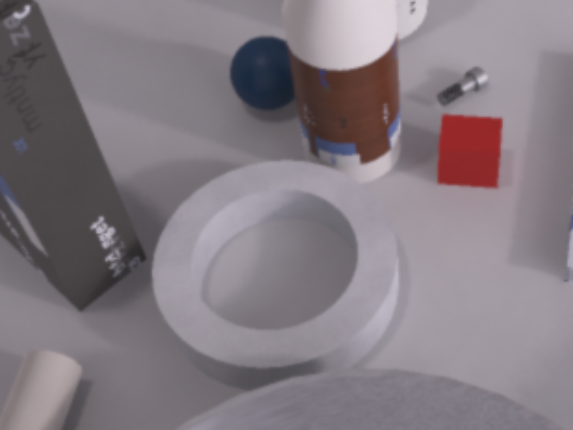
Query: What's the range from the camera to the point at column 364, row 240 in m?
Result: 0.438 m
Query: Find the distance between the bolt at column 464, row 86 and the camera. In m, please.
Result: 0.506 m
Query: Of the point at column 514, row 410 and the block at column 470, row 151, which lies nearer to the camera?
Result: the point at column 514, row 410
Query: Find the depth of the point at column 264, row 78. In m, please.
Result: 0.494 m
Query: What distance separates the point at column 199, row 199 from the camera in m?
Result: 0.464 m
